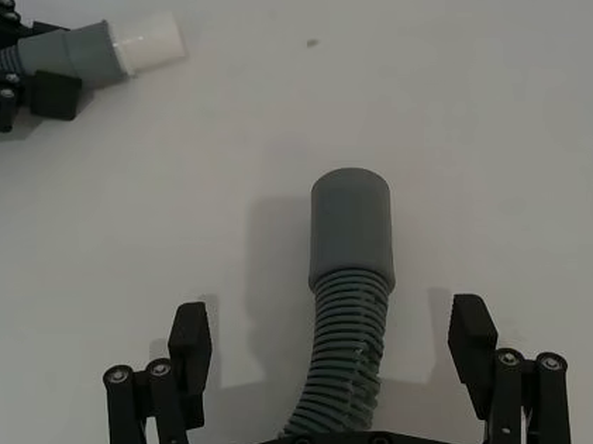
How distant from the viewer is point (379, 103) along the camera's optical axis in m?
0.249

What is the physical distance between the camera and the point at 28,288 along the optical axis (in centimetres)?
23.2

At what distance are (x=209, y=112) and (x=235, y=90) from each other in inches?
0.64

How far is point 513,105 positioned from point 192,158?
0.140 meters

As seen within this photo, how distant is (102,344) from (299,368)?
0.259 feet

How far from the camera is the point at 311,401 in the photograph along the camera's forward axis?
0.158 meters

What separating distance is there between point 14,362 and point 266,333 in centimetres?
10.3

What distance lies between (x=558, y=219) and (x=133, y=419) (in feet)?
0.548

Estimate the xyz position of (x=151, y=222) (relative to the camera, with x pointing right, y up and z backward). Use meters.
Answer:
(-0.061, 0.000, -0.234)

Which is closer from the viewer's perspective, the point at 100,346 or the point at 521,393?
the point at 521,393

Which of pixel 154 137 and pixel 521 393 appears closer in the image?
pixel 521 393

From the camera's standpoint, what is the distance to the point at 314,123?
24.7 cm

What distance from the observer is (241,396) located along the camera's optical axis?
20.1 cm

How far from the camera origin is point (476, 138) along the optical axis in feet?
0.766

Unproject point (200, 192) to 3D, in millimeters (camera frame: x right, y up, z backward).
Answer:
(-40, 12, -235)

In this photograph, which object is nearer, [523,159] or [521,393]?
[521,393]

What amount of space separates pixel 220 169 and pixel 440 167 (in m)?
0.092

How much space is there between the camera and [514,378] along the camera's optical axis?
0.469ft

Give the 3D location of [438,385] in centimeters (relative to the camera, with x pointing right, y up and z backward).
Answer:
(5.0, -5.8, -19.3)

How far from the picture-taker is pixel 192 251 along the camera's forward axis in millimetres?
226

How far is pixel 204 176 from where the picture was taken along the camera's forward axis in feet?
0.781
